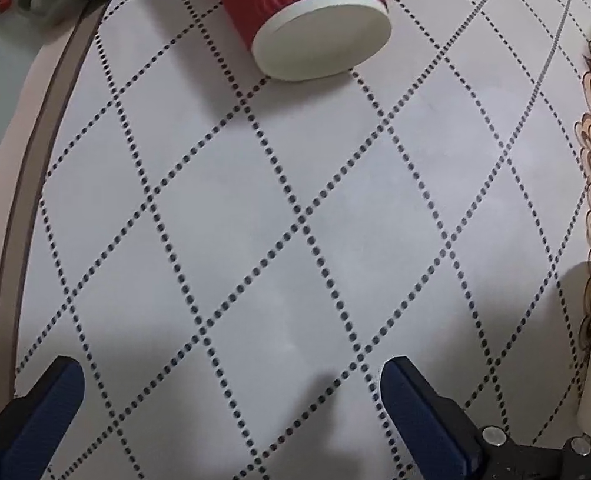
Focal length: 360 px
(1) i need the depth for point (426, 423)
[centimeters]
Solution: Close to 8.2 cm.
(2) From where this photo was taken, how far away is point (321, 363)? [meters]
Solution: Close to 0.145 m.
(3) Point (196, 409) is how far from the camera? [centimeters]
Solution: Looks like 14.0 cm.
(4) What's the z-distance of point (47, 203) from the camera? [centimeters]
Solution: Around 15.2 cm.
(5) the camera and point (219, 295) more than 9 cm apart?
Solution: yes
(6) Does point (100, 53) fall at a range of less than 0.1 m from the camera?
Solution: no
